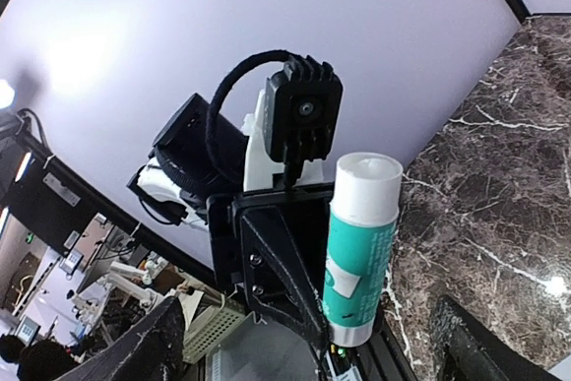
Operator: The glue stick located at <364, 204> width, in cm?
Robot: 2.1cm.
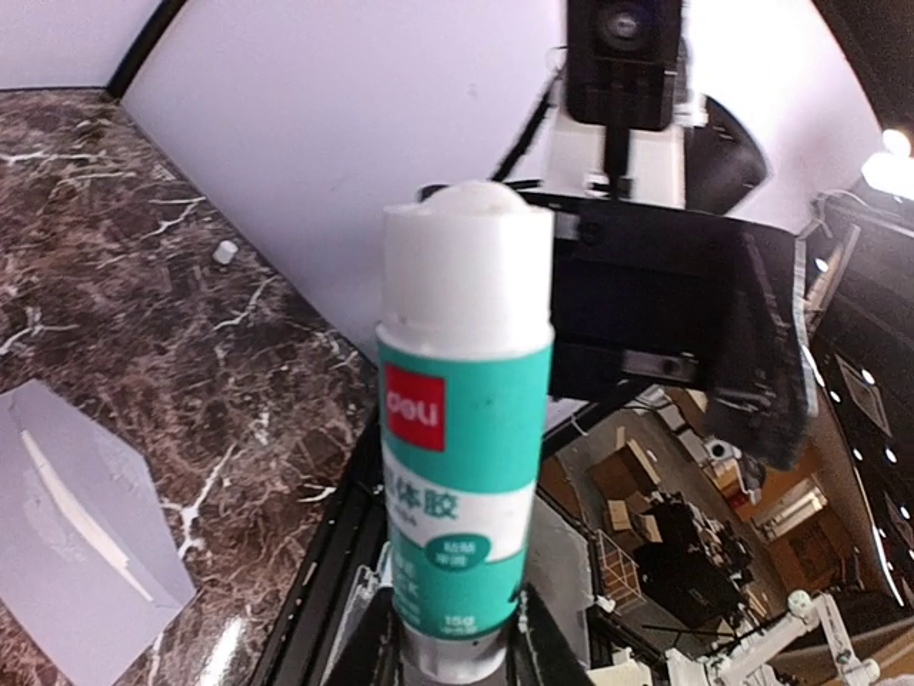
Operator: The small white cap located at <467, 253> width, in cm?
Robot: 2.1cm.
